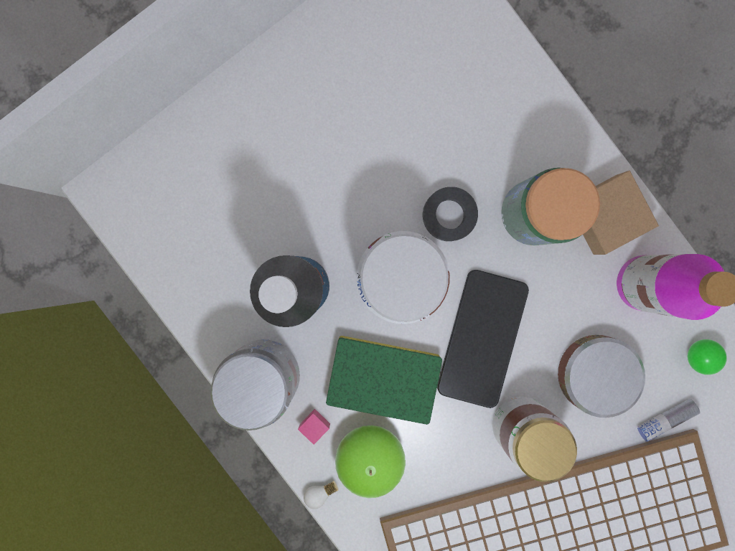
Question: Work out how far the cube @ (314, 426) is from the camera's viewpoint.
Answer: About 28.7 in.

Question: Along the viewing direction, how far away is the surface at (375, 409)?
Answer: About 28.6 in.

Question: Say the depth of the sponge @ (384, 379).
Answer: About 28.6 in.

